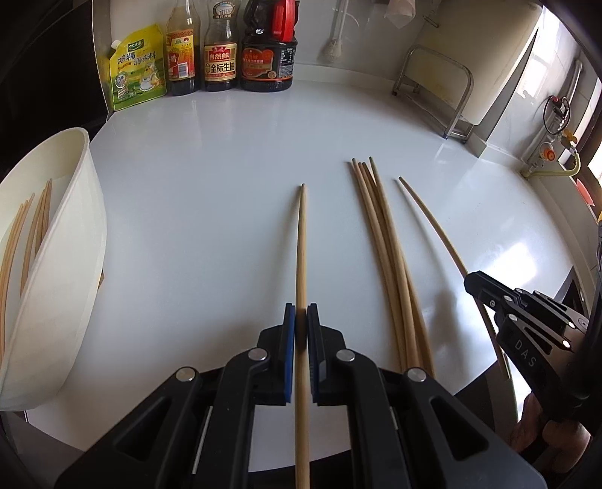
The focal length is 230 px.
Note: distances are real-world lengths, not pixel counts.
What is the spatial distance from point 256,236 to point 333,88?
41.3cm

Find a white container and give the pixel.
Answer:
(67, 225)

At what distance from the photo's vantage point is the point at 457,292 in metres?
0.174

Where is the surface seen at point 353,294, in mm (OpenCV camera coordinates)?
(38, 31, 162)

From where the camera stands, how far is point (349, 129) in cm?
29.5

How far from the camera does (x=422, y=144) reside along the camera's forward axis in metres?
0.317

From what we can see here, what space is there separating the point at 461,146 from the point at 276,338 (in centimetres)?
52.0

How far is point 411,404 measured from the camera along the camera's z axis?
0.173 ft

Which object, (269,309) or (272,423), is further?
(269,309)

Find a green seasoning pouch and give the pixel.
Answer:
(137, 71)

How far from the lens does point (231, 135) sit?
24.9 centimetres

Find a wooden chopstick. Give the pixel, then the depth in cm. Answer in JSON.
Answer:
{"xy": [301, 256], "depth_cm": 15.3}

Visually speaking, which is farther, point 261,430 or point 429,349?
point 429,349

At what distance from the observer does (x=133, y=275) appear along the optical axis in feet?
0.471

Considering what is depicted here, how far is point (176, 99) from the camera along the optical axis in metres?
0.311

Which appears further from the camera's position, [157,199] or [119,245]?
[157,199]

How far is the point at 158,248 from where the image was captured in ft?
0.521

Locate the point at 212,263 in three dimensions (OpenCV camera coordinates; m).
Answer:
(-0.064, 0.008, 0.160)

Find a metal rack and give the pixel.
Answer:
(468, 91)

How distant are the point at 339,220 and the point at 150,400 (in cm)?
18.4

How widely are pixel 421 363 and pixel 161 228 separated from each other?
0.755 feet
